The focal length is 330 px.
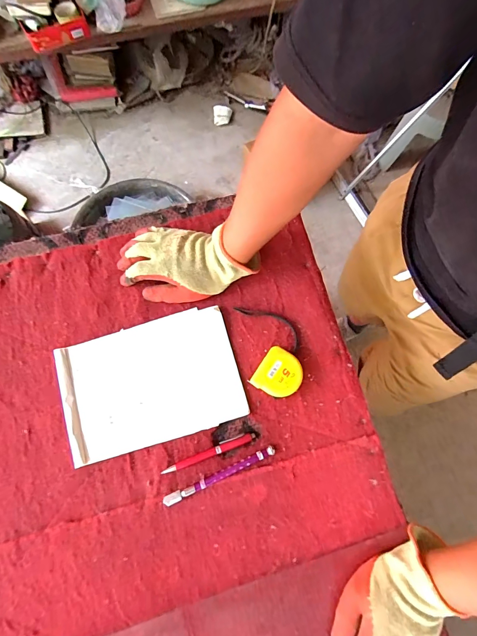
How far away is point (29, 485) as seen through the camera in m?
0.474

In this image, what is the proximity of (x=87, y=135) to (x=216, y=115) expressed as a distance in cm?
68.8

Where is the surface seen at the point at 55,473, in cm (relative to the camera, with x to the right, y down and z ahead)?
(-26.5, 22.5, 47.8)

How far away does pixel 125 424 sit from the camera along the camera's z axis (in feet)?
1.610

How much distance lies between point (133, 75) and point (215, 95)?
1.423 ft

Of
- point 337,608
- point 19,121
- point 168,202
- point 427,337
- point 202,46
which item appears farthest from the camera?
point 202,46

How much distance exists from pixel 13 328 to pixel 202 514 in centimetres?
40.8

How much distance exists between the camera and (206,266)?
503 mm

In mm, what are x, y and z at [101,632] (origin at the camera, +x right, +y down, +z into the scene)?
(-179, 408, 429)

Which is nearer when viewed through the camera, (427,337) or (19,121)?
(427,337)

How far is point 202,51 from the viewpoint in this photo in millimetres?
1798

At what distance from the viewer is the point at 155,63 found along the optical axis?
1717 mm

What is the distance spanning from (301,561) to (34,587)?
0.363m

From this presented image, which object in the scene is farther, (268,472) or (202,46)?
(202,46)

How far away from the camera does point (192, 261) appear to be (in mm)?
493

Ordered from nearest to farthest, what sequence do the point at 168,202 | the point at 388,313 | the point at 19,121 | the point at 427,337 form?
the point at 427,337 < the point at 388,313 < the point at 168,202 < the point at 19,121

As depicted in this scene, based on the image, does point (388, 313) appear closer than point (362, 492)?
No

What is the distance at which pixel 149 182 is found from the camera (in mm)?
1400

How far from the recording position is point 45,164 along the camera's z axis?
1623 millimetres

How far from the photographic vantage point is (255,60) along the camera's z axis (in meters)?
1.815

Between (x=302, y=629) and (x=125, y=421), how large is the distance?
0.368 m

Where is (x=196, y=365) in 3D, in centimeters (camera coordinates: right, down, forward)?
(-6.5, 7.4, 51.6)
